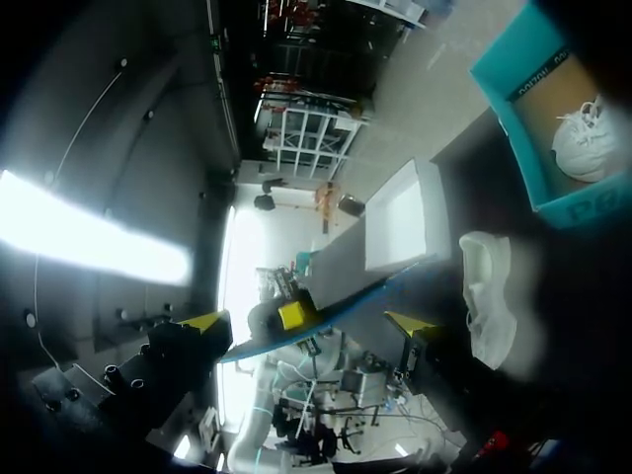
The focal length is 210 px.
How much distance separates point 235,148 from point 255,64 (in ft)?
7.121

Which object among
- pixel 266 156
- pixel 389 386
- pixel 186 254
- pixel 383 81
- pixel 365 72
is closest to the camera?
pixel 389 386

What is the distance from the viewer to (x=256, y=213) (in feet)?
16.490

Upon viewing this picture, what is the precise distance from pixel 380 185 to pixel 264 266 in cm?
319.8

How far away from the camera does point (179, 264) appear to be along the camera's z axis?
3.761m

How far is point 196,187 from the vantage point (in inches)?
161.77

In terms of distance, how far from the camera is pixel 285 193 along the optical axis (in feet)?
17.195

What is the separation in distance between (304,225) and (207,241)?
2.425 meters

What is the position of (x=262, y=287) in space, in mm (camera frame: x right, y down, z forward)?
(-401, 412, 1717)

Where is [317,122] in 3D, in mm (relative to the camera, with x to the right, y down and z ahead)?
(168, -2382, 3794)

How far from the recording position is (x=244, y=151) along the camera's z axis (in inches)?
208.52

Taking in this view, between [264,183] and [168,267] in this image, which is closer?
[168,267]

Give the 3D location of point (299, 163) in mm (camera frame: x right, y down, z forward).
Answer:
(-258, -2052, 5374)

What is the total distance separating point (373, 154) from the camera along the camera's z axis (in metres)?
2.920

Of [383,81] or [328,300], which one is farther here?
[383,81]

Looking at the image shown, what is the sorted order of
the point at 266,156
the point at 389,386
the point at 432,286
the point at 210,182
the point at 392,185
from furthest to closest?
the point at 266,156 > the point at 210,182 > the point at 389,386 > the point at 392,185 > the point at 432,286

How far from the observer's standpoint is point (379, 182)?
2699mm

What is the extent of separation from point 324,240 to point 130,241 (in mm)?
4205

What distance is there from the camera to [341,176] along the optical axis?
4634 mm

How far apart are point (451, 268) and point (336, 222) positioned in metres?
4.320

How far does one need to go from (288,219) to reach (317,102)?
2.886 meters

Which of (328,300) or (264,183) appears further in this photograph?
(264,183)

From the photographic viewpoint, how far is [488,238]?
0.281 meters
